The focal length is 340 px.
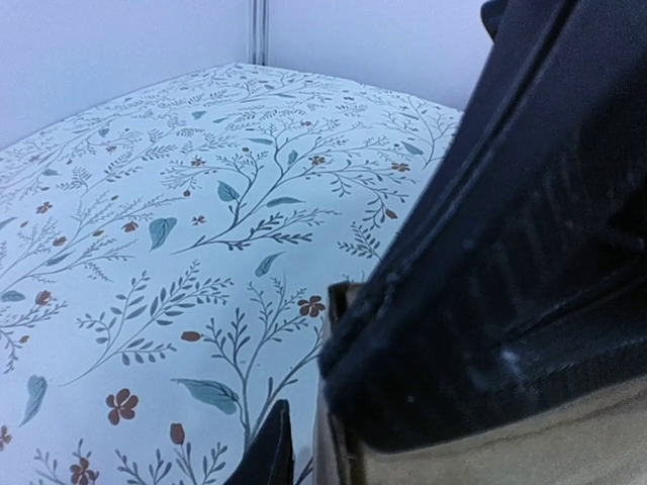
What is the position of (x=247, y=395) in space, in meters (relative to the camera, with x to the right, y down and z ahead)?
(-0.031, 0.067, 0.133)

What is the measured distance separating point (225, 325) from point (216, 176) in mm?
148

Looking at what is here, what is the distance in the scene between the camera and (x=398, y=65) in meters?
0.543

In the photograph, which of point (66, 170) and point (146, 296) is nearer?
point (146, 296)

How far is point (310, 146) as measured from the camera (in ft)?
1.057

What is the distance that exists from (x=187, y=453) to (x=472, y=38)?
602 mm

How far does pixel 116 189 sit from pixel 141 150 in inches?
2.95

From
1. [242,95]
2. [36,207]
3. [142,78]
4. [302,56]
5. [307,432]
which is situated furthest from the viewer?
[302,56]

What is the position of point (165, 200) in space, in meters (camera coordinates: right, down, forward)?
(-0.116, -0.028, 0.239)

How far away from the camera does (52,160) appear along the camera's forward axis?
11.30 inches

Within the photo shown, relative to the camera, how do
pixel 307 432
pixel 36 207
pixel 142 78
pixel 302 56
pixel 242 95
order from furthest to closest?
pixel 302 56 → pixel 142 78 → pixel 242 95 → pixel 36 207 → pixel 307 432

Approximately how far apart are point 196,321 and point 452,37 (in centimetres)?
55.2

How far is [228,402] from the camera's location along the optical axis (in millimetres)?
130

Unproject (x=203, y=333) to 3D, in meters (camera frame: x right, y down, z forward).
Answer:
(-0.056, 0.046, 0.155)

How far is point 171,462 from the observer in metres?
0.106

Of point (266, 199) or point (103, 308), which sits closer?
point (103, 308)

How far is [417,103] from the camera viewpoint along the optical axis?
1.559 feet

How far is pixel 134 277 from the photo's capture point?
0.178 meters

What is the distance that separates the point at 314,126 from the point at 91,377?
31.8 cm

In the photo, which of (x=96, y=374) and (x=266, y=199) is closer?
(x=96, y=374)

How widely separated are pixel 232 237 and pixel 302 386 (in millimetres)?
107

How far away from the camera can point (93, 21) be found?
1.170 feet

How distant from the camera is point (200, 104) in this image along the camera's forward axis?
41.1 cm
